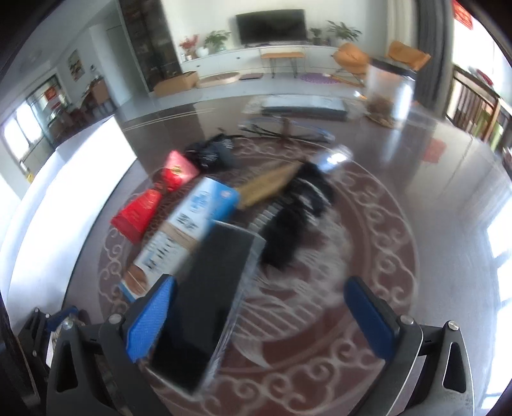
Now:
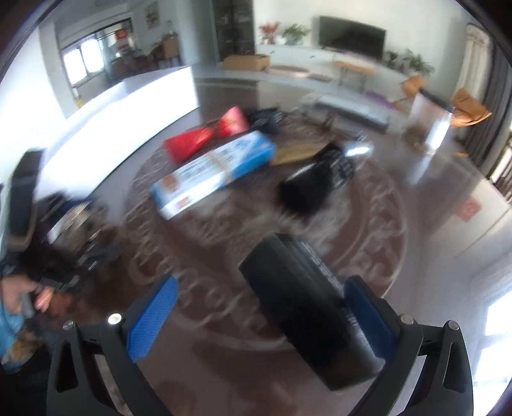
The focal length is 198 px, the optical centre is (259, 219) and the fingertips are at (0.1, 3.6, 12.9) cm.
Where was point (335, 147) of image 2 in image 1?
[306, 167]
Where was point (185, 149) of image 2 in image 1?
[138, 221]
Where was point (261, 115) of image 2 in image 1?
[208, 149]
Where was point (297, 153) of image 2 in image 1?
[264, 188]
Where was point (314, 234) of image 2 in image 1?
[320, 284]
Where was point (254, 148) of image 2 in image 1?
[214, 202]
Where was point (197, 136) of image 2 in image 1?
[146, 201]
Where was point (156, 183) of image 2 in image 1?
[123, 281]
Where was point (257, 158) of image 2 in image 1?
[221, 211]
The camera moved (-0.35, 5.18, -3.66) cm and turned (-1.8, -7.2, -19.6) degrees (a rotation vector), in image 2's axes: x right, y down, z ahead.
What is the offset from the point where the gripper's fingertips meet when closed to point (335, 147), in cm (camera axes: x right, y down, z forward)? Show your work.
Same point in image 1: (306, 167)
Lens distortion: too large to triangulate
Estimated depth ≈ 20.1 cm
Right of the camera ≈ 8.5 cm
Down from the camera ≈ -8.2 cm
Offset = (right, down, depth) - fingertips = (8.5, -8.2, 20.1) - (0.1, 3.6, 12.9) = (8.4, -11.8, 7.2) cm
If I closed now, would that point be between the fingertips? no
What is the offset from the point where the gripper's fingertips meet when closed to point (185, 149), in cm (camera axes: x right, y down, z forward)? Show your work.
Same point in image 1: (138, 221)
Lens distortion: too large to triangulate
Estimated depth ≈ 24.7 cm
Right of the camera ≈ -10.3 cm
Down from the camera ≈ -9.7 cm
Offset = (right, down, depth) - fingertips = (-10.3, -9.7, 24.7) - (0.1, 3.6, 12.9) = (-10.4, -13.3, 11.8) cm
If I closed now, would that point be between the fingertips? no
